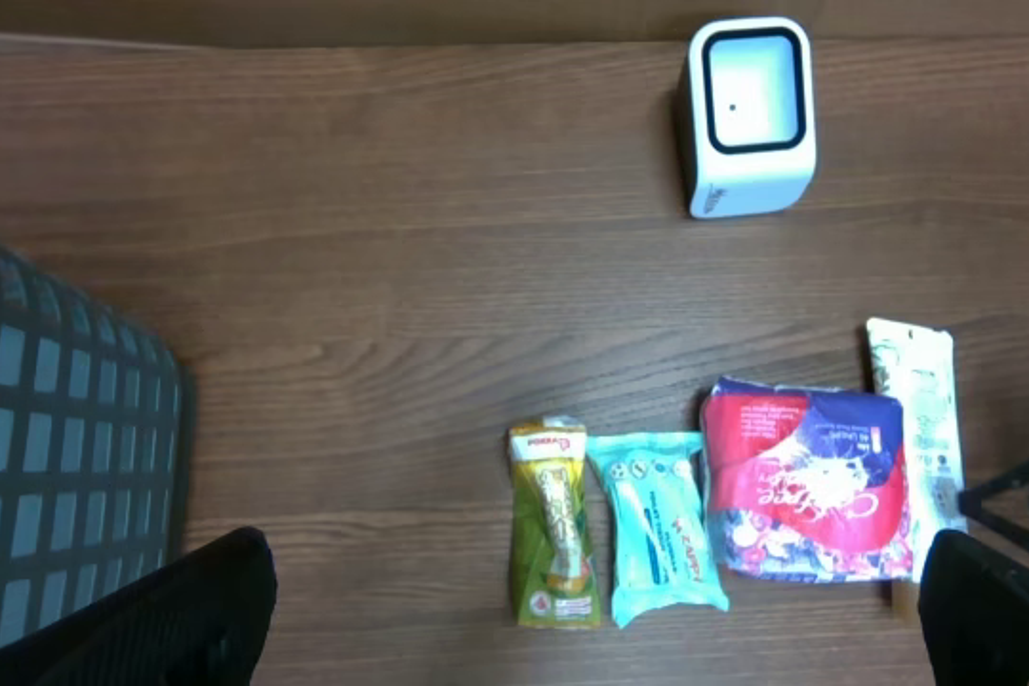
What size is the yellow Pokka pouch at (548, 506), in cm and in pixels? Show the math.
Actual size ≈ 13.1 cm
Edges: (542, 422), (558, 627)
Size in pixels = sqrt((558 - 542)^2 + (627 - 422)^2) = 206 px
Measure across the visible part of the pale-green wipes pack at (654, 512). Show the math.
Actual size ≈ 11.8 cm
Edges: (641, 432), (670, 605)
Size in pixels = sqrt((670 - 641)^2 + (605 - 432)^2) = 175 px
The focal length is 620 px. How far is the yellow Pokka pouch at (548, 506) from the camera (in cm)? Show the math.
Depth = focal length * actual size / size in pixels = 620 * 13.1 / 206 = 39.4 cm
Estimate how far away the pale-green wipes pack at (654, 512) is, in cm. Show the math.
Depth = focal length * actual size / size in pixels = 620 * 11.8 / 175 = 41.8 cm
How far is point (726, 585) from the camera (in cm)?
44.0
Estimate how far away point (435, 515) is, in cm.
44.0
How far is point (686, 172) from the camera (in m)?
0.49
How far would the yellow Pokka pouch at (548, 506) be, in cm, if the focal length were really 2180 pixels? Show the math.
Depth = focal length * actual size / size in pixels = 2180 * 13.1 / 206 = 138.6 cm
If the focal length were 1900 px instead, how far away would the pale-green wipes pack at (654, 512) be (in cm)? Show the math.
Depth = focal length * actual size / size in pixels = 1900 * 11.8 / 175 = 128.1 cm
